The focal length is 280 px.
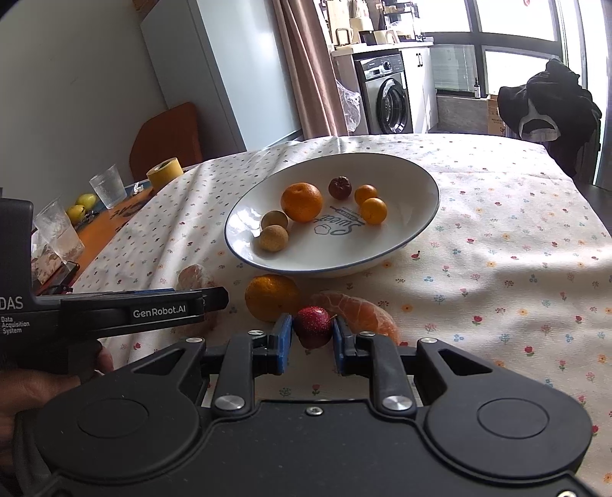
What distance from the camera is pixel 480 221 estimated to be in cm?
24.8

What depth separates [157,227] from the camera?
41.3 centimetres

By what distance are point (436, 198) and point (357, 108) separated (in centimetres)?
142.2

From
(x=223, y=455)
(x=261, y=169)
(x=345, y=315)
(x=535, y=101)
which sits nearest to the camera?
(x=223, y=455)

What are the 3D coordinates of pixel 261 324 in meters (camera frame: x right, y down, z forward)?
(-0.042, 0.057, 0.219)

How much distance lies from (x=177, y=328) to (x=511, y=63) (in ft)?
9.740

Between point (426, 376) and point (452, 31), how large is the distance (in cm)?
299.7

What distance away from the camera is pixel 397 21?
1.916 m

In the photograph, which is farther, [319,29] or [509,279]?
[319,29]

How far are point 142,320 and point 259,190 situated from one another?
22.6 cm

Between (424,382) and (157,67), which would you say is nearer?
(424,382)

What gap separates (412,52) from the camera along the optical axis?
1.773 metres

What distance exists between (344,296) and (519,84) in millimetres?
2876

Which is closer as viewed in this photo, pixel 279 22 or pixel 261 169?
pixel 261 169

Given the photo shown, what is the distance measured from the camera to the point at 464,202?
0.910 ft

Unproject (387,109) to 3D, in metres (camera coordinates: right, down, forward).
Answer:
(0.488, -0.940, 1.678)

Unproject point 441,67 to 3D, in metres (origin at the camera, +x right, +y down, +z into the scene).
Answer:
(1.243, -1.806, 2.149)

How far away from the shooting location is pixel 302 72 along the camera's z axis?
3.559 ft

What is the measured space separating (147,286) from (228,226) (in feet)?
0.437

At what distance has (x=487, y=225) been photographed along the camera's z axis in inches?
9.46

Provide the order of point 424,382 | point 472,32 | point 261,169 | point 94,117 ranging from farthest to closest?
point 472,32
point 94,117
point 261,169
point 424,382

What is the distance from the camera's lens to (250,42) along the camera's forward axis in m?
0.896

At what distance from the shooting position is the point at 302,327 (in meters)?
0.128
